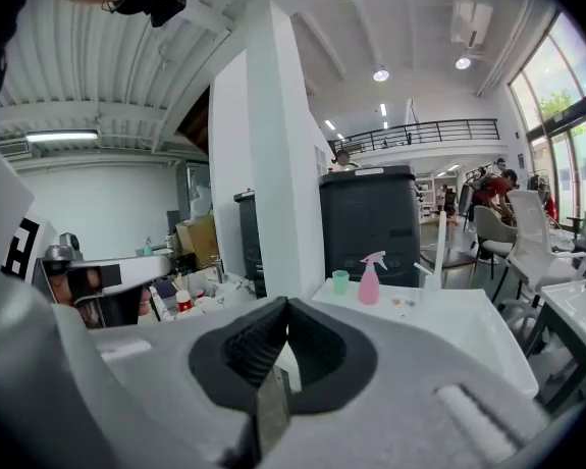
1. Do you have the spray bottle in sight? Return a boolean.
true
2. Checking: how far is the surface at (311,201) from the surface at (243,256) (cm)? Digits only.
101.7
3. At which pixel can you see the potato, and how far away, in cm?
not in the image
